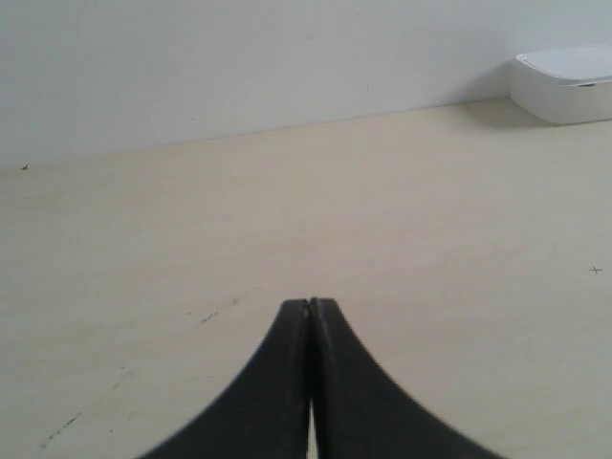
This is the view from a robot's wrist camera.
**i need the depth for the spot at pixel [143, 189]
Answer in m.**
0.567 metres

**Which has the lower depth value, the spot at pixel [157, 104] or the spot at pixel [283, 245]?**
the spot at pixel [283, 245]

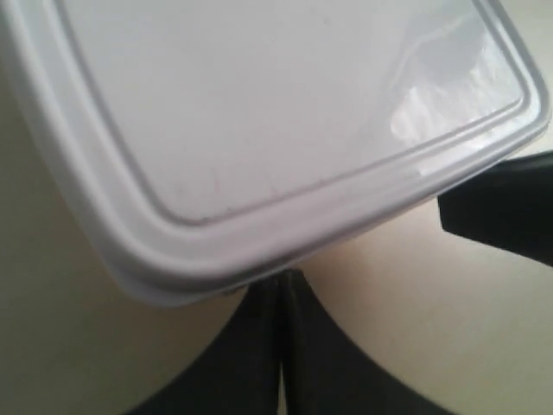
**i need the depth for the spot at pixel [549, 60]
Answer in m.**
0.315 metres

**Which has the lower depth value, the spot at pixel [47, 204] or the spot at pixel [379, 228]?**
the spot at pixel [47, 204]

